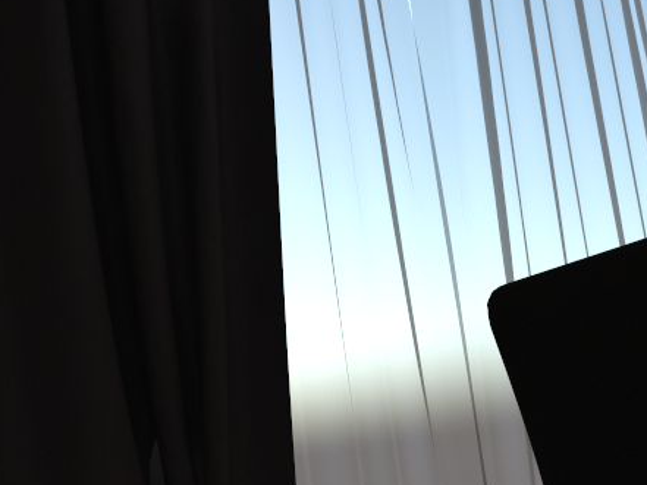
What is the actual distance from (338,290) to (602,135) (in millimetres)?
1115

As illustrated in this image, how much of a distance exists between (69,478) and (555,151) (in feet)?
6.27

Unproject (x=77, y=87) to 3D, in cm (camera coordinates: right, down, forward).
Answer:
(-59, -38, 319)

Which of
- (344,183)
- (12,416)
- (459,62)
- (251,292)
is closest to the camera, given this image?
(12,416)

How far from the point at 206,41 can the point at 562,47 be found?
1.46 m

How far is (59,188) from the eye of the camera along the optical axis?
9.79 ft

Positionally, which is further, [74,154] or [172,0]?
[172,0]

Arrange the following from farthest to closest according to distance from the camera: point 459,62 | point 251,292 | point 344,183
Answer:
point 459,62
point 344,183
point 251,292

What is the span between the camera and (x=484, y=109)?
3.87 metres

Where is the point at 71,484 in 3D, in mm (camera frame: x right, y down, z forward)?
(-543, 523, 2912)

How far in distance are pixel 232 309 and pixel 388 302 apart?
21.5 inches

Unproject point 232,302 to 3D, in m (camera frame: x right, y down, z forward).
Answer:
(-0.22, 0.15, 3.26)

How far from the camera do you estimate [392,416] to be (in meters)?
3.58

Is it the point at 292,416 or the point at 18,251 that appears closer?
the point at 18,251

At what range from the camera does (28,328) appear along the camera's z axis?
2949 millimetres

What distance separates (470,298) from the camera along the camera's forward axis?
376 cm

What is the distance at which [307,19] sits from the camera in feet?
12.2

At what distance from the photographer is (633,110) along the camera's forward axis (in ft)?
14.0

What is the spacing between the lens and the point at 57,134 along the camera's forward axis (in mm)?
2999

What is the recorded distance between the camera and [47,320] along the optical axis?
2.95 meters

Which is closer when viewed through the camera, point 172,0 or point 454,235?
point 172,0

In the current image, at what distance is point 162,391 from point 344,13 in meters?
1.30

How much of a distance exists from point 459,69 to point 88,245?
1440 millimetres
